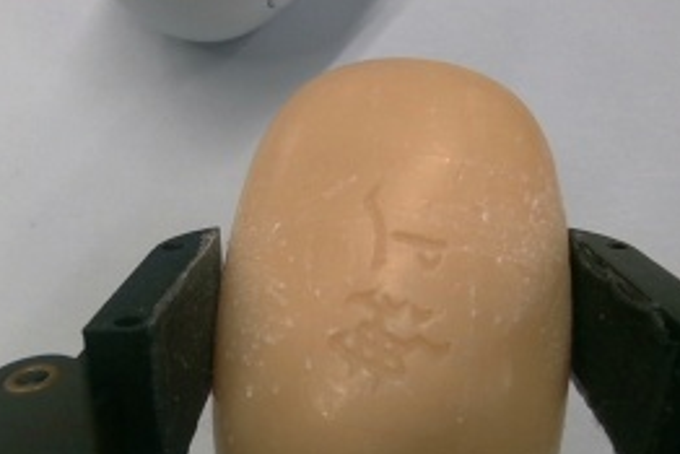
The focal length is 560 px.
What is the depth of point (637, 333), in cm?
7.9
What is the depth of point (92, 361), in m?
0.072
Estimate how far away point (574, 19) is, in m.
0.214
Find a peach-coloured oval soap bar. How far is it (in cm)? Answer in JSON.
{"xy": [393, 341], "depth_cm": 7.9}
